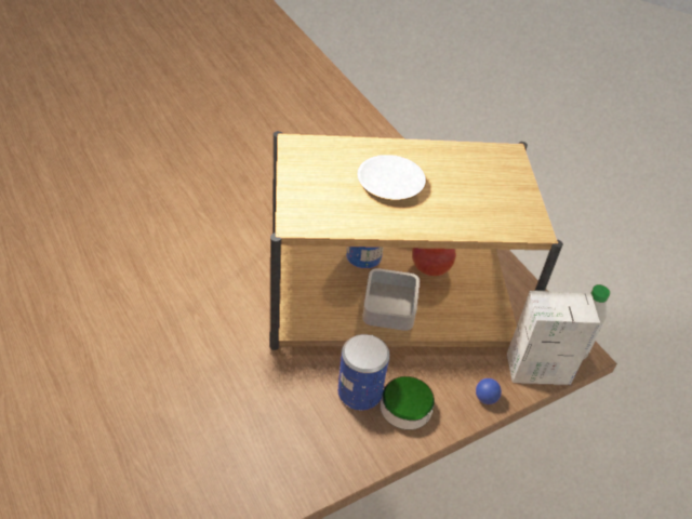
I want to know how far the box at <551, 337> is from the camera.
1.20 metres.
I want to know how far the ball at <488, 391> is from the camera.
1.22 metres.
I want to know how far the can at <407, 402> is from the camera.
1.20 metres.
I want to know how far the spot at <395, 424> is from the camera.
1.20 metres.
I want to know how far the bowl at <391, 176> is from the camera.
1.24 metres.
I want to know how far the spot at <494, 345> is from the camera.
1.34 metres.
